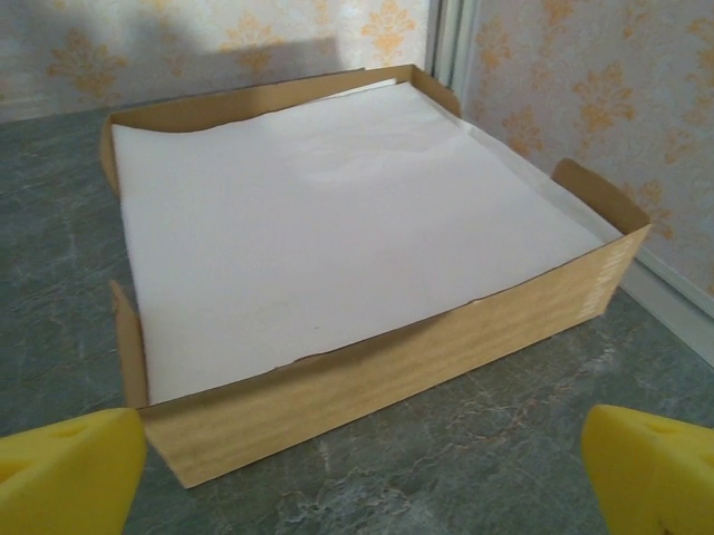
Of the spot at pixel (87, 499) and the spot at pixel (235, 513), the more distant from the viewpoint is the spot at pixel (235, 513).
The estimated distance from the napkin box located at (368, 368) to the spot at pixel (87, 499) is 3.6 inches.
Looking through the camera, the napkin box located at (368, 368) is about 6.0 inches away.
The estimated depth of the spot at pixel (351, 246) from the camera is 7.5 inches.
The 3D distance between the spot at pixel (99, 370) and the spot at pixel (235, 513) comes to 3.7 inches.
